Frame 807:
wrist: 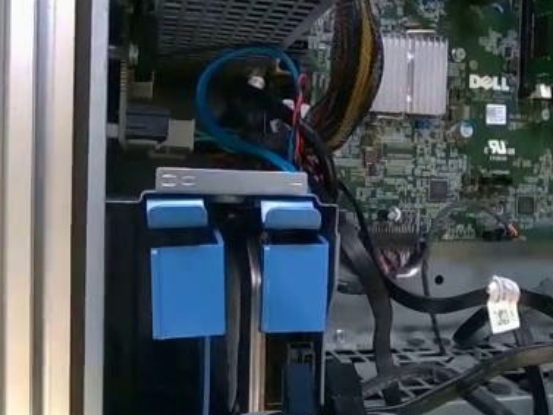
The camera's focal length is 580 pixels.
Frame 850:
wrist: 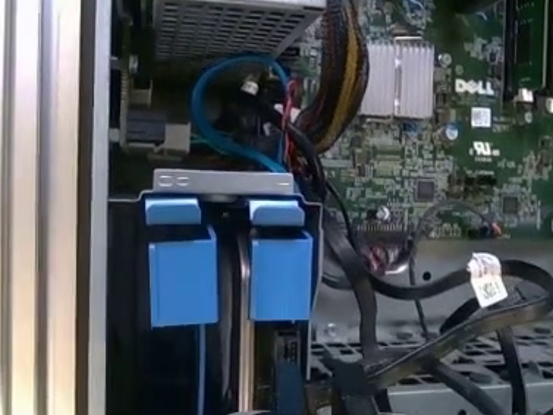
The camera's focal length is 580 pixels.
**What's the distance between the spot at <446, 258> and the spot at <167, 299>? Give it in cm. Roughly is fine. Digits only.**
23

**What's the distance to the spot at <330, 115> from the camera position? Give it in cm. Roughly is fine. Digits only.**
26

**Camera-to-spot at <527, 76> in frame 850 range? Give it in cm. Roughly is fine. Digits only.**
33

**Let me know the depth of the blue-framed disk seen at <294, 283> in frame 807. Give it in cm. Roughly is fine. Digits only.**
17

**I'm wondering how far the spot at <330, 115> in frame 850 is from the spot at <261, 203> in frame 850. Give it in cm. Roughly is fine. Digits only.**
9

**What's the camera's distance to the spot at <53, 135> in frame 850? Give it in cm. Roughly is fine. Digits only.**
32

